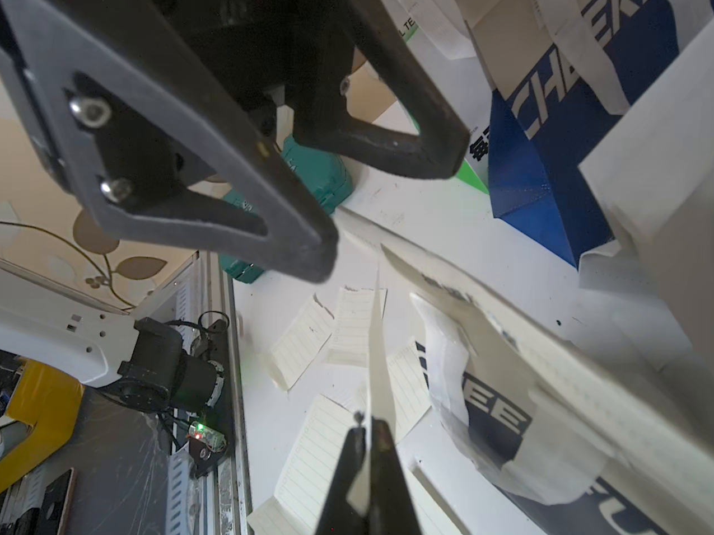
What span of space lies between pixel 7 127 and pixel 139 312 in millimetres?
385

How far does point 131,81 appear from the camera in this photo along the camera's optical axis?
0.078 meters

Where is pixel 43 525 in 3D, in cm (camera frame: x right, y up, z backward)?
(-50.1, -38.0, -64.3)

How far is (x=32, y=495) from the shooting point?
0.717m

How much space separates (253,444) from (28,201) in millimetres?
533

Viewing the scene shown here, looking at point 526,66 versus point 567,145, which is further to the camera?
point 567,145

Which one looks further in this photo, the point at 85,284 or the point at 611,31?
the point at 85,284

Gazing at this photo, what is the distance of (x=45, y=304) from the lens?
392 mm

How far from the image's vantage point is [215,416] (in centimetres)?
52.0

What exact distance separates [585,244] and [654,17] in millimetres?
154

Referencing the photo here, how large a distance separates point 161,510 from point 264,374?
204 mm

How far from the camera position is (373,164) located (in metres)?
0.127

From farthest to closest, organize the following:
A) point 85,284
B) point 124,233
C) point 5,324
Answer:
point 85,284, point 5,324, point 124,233

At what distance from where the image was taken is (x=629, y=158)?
12.4 cm

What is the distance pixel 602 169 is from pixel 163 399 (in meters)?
0.530

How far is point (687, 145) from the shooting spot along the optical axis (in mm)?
126

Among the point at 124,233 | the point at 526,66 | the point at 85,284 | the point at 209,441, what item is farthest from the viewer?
the point at 85,284

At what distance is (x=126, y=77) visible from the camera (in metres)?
0.078

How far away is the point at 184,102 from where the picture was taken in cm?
7.7

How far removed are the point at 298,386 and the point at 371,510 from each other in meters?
0.418

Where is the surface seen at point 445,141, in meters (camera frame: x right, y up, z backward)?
(0.025, 0.033, -0.103)

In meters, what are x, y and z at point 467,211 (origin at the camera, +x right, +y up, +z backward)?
(0.131, 0.063, -0.439)

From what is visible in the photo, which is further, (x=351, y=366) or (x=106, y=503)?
(x=106, y=503)
